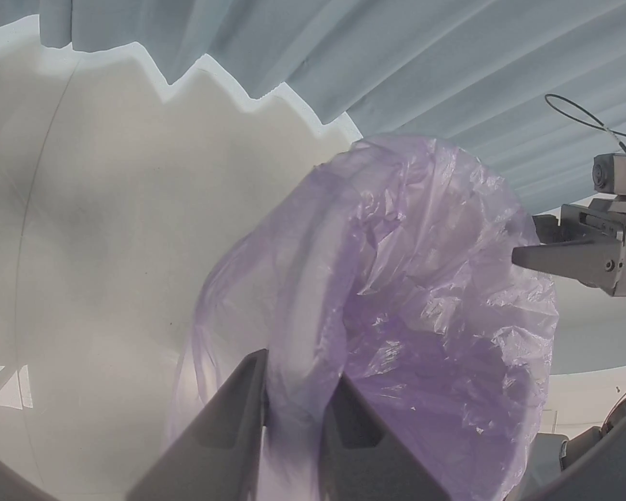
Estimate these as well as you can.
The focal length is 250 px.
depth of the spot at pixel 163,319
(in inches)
13.2 inches.
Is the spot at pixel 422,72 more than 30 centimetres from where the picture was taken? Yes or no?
Yes.
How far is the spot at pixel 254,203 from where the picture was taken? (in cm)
47.5 centimetres.
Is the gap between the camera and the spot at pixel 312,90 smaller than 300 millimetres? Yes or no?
No.
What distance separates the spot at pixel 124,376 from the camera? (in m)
0.281 metres.
